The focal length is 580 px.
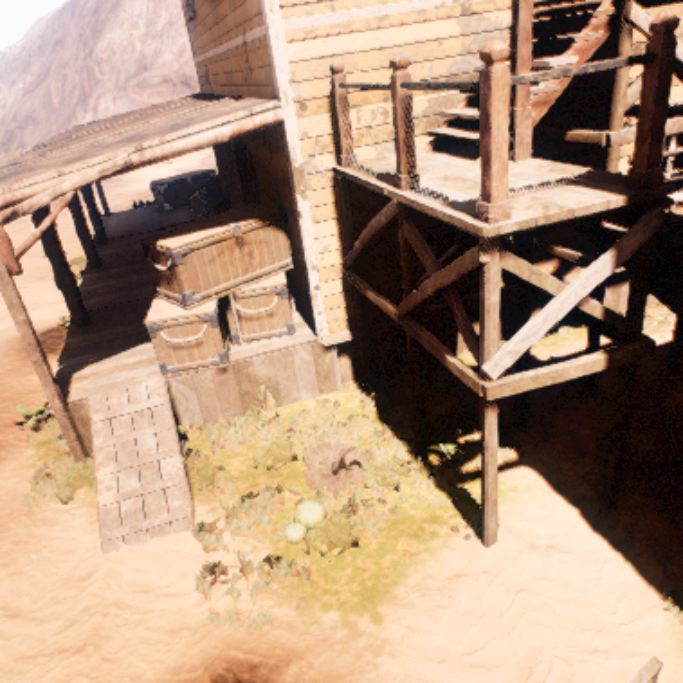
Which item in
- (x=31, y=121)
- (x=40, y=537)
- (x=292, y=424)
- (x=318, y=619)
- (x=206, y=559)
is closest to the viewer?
(x=318, y=619)

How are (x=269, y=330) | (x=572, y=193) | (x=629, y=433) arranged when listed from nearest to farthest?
1. (x=572, y=193)
2. (x=629, y=433)
3. (x=269, y=330)

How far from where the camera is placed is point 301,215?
7915mm

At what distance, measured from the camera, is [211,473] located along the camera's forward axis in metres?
7.41

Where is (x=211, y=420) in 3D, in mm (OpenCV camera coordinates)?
(-1983, 1233, 8662)

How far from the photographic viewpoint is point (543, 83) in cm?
639

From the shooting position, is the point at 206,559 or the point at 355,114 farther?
the point at 355,114

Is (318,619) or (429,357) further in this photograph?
(429,357)

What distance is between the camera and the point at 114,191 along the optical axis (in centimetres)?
3076

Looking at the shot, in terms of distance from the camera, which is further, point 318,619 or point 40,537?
point 40,537

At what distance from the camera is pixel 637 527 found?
5.94m

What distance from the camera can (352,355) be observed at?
9.13m

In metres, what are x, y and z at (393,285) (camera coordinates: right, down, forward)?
(0.77, -0.80, 8.77)

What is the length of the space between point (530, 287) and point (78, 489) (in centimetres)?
641

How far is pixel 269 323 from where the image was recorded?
886 cm

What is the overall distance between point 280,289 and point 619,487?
515cm

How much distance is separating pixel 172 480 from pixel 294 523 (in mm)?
1797

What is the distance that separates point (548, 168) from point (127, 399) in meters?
5.99

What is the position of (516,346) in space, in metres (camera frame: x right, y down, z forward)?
(1.46, 0.06, 4.91)

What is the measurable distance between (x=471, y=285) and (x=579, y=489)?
3731mm

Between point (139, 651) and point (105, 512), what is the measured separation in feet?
6.72

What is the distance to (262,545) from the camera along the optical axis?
20.7 ft

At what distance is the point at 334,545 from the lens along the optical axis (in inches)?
239
